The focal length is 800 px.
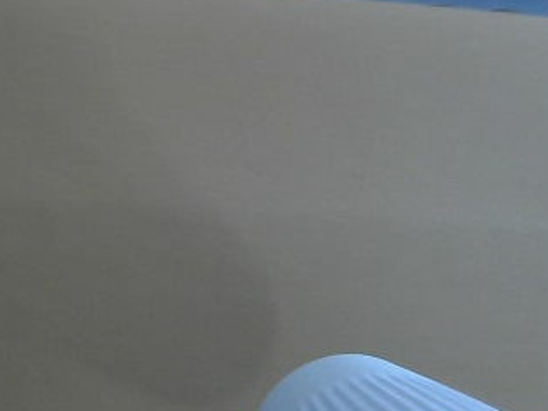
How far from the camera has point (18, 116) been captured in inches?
10.18

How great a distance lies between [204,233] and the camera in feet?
0.894

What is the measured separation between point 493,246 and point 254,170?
90 millimetres

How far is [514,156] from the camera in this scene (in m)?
0.293

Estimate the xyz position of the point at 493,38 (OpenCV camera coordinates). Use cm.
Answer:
(7.7, -5.9, 29.0)

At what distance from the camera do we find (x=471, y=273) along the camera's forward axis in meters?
0.292

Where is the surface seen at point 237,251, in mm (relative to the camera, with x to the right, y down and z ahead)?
(-12, 16, 275)

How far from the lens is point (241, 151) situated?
0.898ft

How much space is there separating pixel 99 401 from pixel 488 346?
13.8 centimetres

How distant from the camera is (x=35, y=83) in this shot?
259 mm

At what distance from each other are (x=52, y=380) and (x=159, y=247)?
5.7cm

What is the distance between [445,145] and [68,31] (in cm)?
13.6

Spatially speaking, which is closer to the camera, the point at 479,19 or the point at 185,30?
the point at 185,30

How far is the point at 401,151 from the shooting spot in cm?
28.5

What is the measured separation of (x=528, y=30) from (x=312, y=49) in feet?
0.259

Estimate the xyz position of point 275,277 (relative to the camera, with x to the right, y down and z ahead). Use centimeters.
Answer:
(0.0, 2.5, 27.8)

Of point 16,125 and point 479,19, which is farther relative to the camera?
point 479,19

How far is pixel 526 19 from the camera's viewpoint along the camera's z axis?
0.958ft

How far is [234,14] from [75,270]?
0.102 m

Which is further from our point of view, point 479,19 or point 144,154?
point 479,19

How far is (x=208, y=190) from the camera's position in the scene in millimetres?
272
